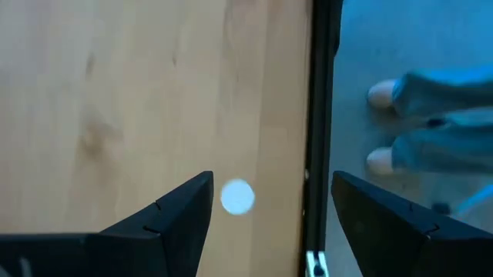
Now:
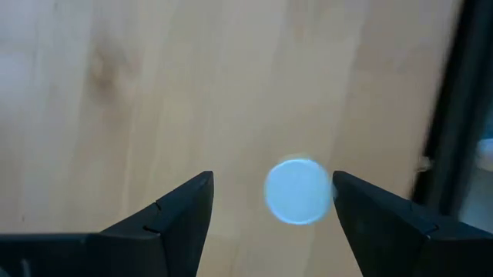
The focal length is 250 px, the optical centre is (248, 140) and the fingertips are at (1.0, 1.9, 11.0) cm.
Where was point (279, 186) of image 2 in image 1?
[228, 196]
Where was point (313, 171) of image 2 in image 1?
[246, 188]
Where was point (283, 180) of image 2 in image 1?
[230, 193]
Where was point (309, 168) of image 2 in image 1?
[244, 186]
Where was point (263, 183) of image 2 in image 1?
[218, 196]
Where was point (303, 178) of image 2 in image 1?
[241, 192]
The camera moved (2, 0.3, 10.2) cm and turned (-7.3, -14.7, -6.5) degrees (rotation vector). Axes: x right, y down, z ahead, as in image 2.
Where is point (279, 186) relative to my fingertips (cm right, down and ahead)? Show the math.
In image 1: (228, 196)
Lens distortion: small, but the parallax is too slight for a reliable depth
Depth ~ 10.2 cm
Right of the camera = (x - centre x) * depth / focal length = (279 - 248) * 10.2 / 250 = 1.3 cm
Down from the camera = (y - centre y) * depth / focal length = (186 - 140) * 10.2 / 250 = 1.9 cm
Offset = (right, down, depth) - fingertips = (1.3, 1.9, 10.2) - (1.0, 1.9, 11.0) = (0.3, 0.0, -0.8) cm
Between the fingers? yes
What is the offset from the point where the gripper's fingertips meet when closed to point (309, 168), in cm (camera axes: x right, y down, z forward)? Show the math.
In image 1: (244, 186)
Lens distortion: small, but the parallax is too slight for a reliable depth
Depth ~ 9.9 cm
Right of the camera = (x - centre x) * depth / focal length = (309 - 248) * 9.9 / 250 = 2.4 cm
Down from the camera = (y - centre y) * depth / focal length = (168 - 140) * 9.9 / 250 = 1.1 cm
Offset = (right, down, depth) - fingertips = (2.4, 1.1, 9.9) - (1.0, 1.9, 11.0) = (1.4, -0.8, -1.1) cm
Between the fingers? maybe
